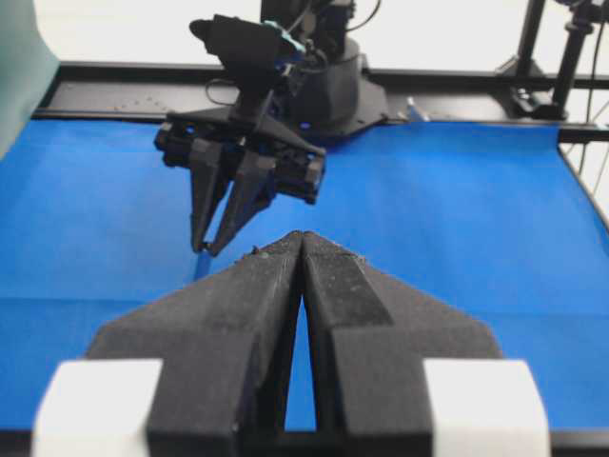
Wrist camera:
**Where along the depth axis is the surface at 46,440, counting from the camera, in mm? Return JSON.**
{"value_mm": 51}

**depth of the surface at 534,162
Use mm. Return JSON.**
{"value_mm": 706}

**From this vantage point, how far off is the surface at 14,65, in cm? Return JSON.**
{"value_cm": 74.1}

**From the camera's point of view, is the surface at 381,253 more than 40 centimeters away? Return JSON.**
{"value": true}

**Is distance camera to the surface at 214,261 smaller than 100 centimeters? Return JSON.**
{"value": true}

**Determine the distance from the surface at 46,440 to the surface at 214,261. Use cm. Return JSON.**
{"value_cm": 51.1}

